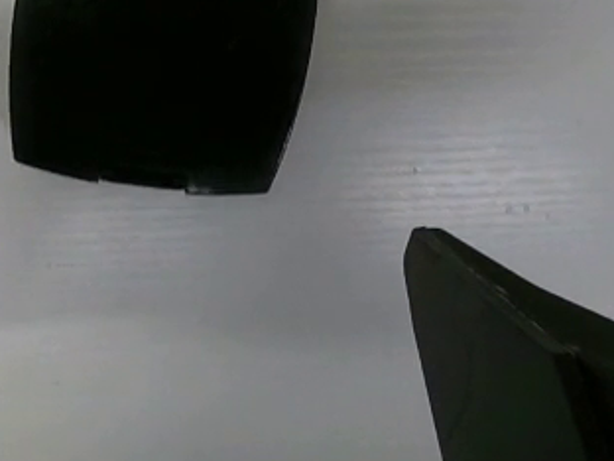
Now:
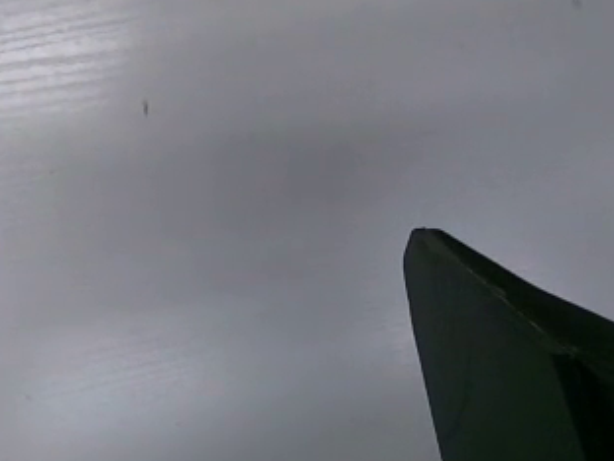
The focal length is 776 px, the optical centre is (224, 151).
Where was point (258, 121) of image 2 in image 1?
[449, 42]
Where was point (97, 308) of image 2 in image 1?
[164, 279]
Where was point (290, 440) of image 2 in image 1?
out of view
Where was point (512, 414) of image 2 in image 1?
on the gripper
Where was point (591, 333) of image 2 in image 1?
on the gripper
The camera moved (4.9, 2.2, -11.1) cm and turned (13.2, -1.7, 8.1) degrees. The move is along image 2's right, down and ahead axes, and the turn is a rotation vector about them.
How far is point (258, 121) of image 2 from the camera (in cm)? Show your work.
In image 1: (449, 42)
Lens distortion: small
With the camera's turn undone = (449, 42) rotated by (-13.2, 1.7, -8.1) degrees = (467, 189)
Parallax in x = 467 − 258 = 209 px
Pixels from centre = 467 − 224 = 243 px
Depth = (focal length × move right − pixels from centre × move ahead) ÷ parallax = (776 × 4.9 − 243 × (-11.1)) ÷ 209 = (3802.4 − (-2697.3)) ÷ 209 = 6499.7 ÷ 209 = 31.1 cm
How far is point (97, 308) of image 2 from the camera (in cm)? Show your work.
In image 1: (164, 279)
Lens distortion: small
With the camera's turn undone = (164, 279) rotated by (-13.2, 1.7, -8.1) degrees = (217, 479)
Parallax in y = 479 − 308 = 171 px
Pixels from centre = 479 − 151 = 328 px
Depth = (focal length × move down − pixels from centre × move ahead) ÷ parallax = (776 × 2.2 − 328 × (-11.1)) ÷ 171 = (1707.2 − (-3640.8)) ÷ 171 = 5348 ÷ 171 = 31.3 cm
